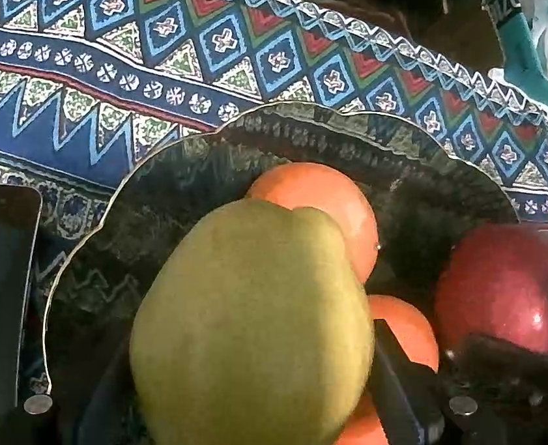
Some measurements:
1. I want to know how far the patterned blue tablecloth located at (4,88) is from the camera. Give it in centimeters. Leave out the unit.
17.4
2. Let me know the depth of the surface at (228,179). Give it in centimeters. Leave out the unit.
20.0
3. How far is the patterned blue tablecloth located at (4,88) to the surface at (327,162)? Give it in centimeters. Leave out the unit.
18.7
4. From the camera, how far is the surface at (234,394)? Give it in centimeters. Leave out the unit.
7.6
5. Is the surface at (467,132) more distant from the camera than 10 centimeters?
yep
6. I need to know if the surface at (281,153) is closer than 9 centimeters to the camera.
nope
